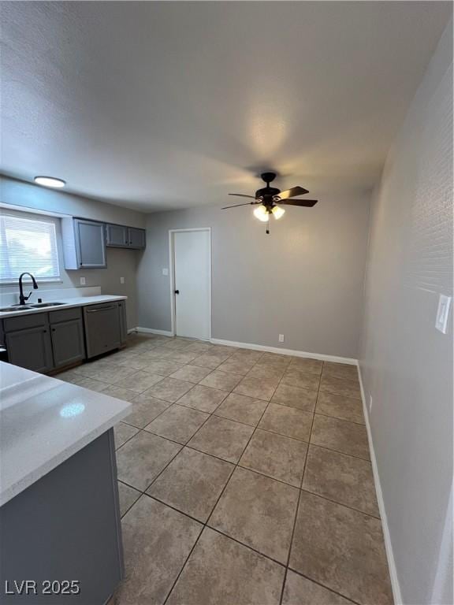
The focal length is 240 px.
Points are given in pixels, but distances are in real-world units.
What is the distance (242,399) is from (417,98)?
2.70 m

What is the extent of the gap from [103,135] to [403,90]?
2.04 meters

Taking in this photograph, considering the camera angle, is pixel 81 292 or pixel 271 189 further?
pixel 81 292

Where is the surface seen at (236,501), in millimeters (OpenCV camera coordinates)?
(57, 1244, 1502)

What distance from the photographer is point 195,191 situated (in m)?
3.30

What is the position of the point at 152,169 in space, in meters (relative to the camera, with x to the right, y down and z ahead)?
(-0.79, -1.41, 2.56)

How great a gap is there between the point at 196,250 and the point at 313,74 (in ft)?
10.8

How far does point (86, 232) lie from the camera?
3699 millimetres

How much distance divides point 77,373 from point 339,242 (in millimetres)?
3985

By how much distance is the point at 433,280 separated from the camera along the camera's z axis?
0.97m

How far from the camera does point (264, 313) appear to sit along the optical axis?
394cm

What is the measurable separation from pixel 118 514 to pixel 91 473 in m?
0.29

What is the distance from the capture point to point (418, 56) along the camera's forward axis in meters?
1.15

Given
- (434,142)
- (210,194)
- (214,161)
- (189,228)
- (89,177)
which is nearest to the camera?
(434,142)

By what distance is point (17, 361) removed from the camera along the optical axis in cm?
271

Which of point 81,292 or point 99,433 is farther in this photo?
point 81,292

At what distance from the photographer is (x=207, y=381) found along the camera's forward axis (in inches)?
119

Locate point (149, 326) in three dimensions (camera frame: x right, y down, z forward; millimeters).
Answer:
(-1640, 508, 5074)

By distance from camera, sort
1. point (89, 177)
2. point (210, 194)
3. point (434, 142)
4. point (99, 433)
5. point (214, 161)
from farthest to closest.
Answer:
1. point (210, 194)
2. point (89, 177)
3. point (214, 161)
4. point (434, 142)
5. point (99, 433)

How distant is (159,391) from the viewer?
2.77 m

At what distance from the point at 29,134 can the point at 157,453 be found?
2.68m

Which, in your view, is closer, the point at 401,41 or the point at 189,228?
the point at 401,41

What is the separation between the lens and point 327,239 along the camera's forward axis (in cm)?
341
